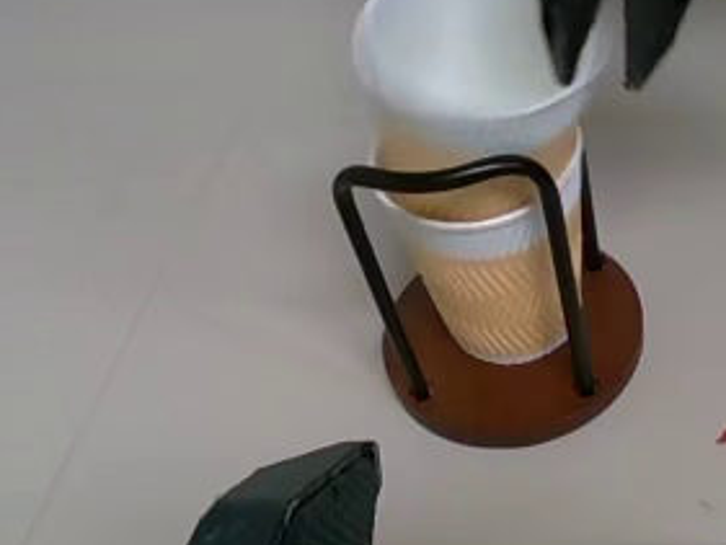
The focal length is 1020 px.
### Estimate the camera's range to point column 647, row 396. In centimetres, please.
It's 37.4 cm away.

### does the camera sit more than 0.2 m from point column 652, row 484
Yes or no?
yes

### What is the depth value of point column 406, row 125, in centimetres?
Estimated at 31.6 cm.

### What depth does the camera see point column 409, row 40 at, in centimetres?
Looks like 33.7 cm.

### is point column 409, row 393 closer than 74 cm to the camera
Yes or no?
yes

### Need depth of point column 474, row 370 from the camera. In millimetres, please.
It's roughly 395 mm from the lens.

